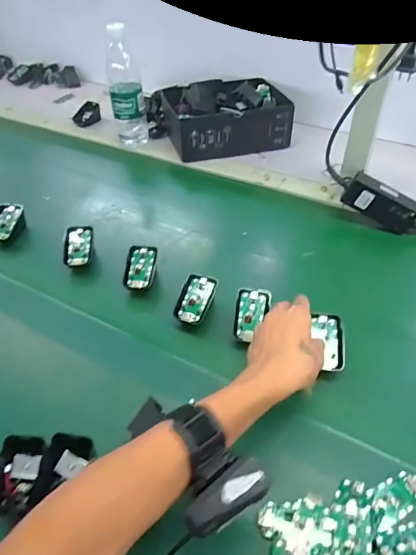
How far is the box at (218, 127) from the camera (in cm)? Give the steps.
Opposite edges: (166, 125), (294, 109)
Physical span ≈ 27.4 cm
Apparent span = √((294 − 166)² + (125 − 109)²) = 129 px
Focal length ≈ 410 px
Distance = focal length × physical span ÷ apparent span = 410 × 27.4 ÷ 129 = 87.1 cm
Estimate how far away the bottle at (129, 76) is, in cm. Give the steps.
Opposite edges: (113, 22), (135, 146)
Physical span ≈ 25.2 cm
Apparent span = √((135 − 113)² + (146 − 22)²) = 126 px
Distance = focal length × physical span ÷ apparent span = 410 × 25.2 ÷ 126 = 82.0 cm
